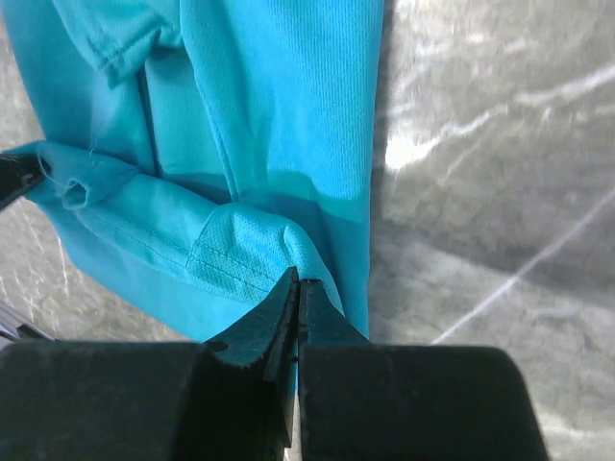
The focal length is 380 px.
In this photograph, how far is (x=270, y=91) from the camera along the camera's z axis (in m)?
0.155

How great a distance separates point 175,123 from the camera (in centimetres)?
19.3

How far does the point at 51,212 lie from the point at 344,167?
0.229 m

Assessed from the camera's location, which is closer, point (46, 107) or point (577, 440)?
point (577, 440)

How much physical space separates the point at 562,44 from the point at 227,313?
0.618ft

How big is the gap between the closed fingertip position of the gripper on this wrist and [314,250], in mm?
12

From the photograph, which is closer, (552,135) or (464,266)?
(552,135)

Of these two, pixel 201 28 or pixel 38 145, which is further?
pixel 38 145

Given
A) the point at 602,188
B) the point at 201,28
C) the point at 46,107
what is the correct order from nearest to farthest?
the point at 602,188 → the point at 201,28 → the point at 46,107

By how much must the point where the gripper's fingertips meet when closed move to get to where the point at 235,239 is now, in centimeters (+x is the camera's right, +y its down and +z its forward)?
(-3.0, -1.4, 2.0)

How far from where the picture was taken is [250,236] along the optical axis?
164mm

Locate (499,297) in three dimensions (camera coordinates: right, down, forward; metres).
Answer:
(0.076, 0.028, 0.156)

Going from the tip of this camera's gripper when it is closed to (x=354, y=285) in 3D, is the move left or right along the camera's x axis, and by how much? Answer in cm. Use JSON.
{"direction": "right", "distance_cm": 2.3}

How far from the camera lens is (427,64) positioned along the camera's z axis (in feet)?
0.426

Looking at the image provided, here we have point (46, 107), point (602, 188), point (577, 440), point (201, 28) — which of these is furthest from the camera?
point (46, 107)

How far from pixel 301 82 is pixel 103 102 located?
5.19 inches

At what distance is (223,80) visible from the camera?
155 mm

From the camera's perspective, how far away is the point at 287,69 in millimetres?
144

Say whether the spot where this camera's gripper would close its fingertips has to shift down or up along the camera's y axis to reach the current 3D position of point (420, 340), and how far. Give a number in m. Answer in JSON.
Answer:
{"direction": "down", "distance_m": 0.037}

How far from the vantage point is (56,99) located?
0.231 m

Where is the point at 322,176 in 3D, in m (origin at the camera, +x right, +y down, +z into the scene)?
(0.003, -0.022, 0.156)

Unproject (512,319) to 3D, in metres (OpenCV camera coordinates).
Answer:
(0.083, 0.038, 0.157)

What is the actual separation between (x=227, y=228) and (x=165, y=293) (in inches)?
3.94

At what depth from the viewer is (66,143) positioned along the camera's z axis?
241mm

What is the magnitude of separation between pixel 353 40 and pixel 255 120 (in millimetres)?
56

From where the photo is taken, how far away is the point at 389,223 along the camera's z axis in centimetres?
16.6

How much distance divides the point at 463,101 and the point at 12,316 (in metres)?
0.681
